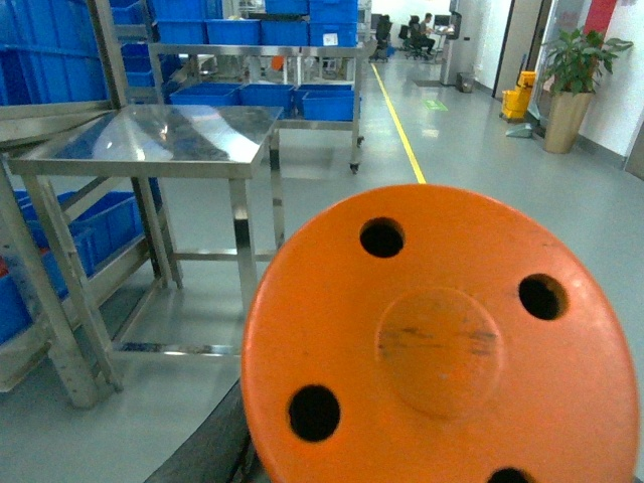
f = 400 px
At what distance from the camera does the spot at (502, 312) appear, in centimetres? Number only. 7.6
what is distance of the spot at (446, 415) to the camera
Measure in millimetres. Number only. 69
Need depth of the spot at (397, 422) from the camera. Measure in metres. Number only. 0.070
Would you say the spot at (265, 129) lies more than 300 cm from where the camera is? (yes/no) No.
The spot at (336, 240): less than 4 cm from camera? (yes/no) No.
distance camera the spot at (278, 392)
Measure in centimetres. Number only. 7.0
